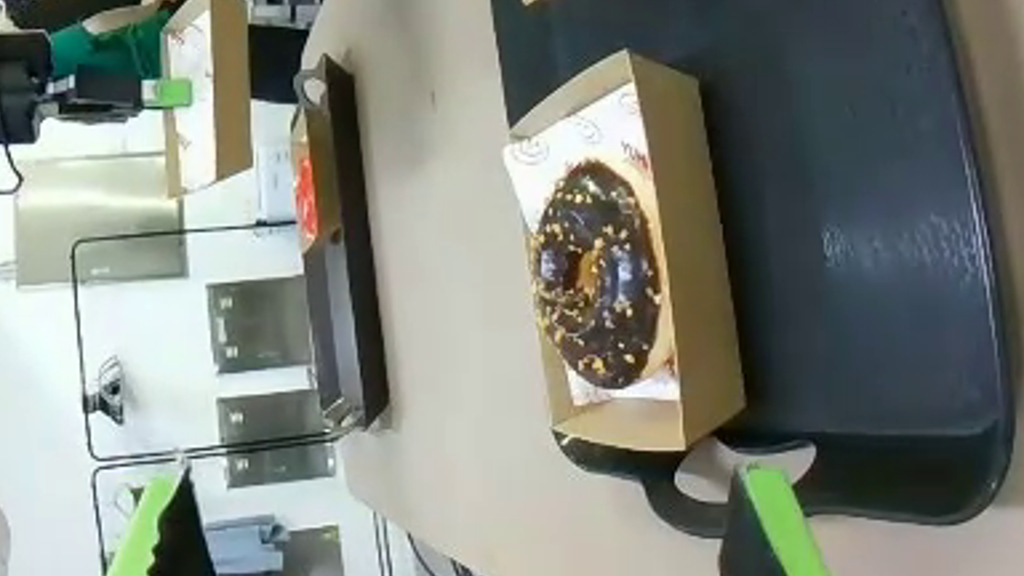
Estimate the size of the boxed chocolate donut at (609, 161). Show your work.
Real size: about 14.6 cm
Edge pixels: (590, 67), (660, 448)
Apparent size = sqrt((660 - 590)^2 + (448 - 67)^2) = 387 px
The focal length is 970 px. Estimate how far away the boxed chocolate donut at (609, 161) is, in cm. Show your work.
Distance = focal length * real size / apparent size = 970 * 14.6 / 387 = 36.6 cm
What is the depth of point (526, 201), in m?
0.43
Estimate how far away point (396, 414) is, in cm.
89.7
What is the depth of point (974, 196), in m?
0.22
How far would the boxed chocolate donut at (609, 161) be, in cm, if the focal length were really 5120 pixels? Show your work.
Distance = focal length * real size / apparent size = 5120 * 14.6 / 387 = 193.2 cm
